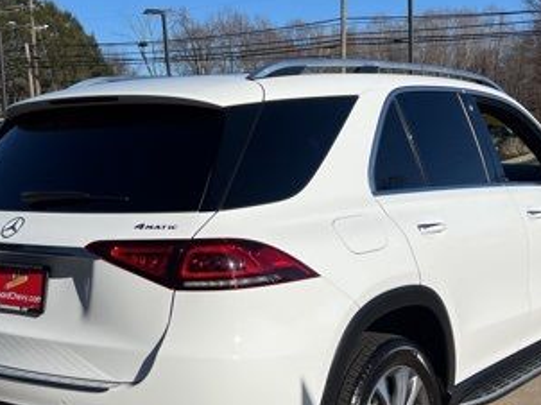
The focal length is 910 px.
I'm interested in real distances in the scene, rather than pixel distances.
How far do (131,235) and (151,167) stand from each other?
31 centimetres

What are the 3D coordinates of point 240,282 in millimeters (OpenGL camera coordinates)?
(-94, -255, -2922)

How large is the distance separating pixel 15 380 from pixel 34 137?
1.02 metres

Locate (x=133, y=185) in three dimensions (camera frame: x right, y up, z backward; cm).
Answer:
(-48, 6, -321)

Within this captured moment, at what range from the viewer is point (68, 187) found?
3.39 metres

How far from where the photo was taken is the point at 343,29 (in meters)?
43.3

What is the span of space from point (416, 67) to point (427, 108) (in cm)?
24

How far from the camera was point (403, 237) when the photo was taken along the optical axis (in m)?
3.51

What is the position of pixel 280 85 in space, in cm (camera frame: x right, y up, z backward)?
(4, 44, -344)

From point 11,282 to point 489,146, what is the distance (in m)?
2.45

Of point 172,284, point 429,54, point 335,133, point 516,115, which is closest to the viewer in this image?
point 172,284

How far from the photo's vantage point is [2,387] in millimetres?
3294

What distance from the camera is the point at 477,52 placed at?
69.7 metres

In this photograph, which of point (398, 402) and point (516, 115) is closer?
point (398, 402)

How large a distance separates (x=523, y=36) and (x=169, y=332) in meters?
67.2

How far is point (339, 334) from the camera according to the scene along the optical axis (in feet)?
10.3

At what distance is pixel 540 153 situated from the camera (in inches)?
203

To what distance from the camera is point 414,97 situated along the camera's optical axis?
13.3 ft

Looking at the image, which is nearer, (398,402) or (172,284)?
(172,284)

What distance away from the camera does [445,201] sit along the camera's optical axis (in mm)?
3880

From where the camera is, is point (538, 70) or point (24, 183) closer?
point (24, 183)

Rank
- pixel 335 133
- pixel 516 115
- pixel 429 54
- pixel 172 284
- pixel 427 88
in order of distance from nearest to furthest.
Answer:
pixel 172 284 < pixel 335 133 < pixel 427 88 < pixel 516 115 < pixel 429 54

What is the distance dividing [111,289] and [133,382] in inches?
12.4
